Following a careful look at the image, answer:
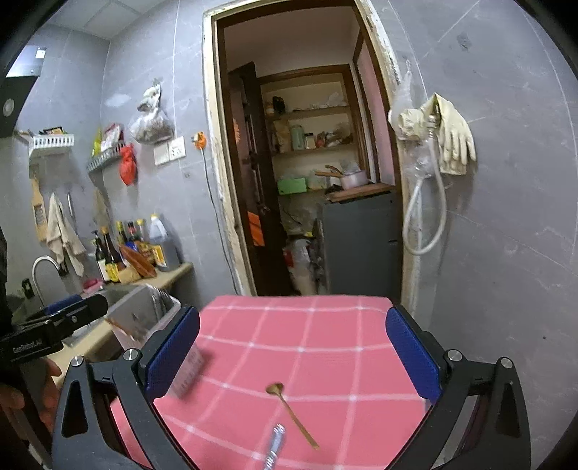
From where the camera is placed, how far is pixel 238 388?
299 mm

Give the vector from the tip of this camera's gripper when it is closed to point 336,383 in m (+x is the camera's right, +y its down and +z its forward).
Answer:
(0.067, 0.170, 0.150)

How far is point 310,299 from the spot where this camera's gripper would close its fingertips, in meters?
0.396

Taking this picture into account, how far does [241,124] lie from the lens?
1.476m

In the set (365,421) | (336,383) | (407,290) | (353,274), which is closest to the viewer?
(365,421)

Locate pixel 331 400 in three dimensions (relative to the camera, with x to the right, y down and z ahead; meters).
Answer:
(0.056, 0.215, 0.247)

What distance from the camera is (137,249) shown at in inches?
34.94

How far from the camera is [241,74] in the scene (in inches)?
53.03

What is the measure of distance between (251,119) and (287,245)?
1.060 meters

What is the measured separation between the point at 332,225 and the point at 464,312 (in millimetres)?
793

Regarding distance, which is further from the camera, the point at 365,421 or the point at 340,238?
the point at 340,238

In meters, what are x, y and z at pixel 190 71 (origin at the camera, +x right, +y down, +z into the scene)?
(-0.432, -0.750, 0.672)

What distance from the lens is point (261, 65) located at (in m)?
1.636

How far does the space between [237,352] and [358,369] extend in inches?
8.91

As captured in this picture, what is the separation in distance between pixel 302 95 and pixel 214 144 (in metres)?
1.551

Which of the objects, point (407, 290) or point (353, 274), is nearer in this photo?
point (407, 290)

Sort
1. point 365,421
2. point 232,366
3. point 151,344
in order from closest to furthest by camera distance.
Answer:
point 151,344 → point 365,421 → point 232,366

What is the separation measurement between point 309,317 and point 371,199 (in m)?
0.878

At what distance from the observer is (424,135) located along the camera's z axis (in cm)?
53.4

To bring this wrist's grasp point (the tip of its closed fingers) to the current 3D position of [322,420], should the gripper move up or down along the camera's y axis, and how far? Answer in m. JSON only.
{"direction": "down", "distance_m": 0.191}

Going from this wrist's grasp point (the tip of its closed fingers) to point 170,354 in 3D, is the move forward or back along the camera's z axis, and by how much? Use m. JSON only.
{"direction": "back", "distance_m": 0.055}

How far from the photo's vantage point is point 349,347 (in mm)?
344

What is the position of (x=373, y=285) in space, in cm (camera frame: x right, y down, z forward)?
(50.3, 25.0, 126.3)

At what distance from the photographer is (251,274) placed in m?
0.979

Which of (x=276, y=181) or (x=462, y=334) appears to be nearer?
(x=462, y=334)

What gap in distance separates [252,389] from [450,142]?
2.343 feet

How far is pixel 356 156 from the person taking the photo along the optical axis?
194.5 cm
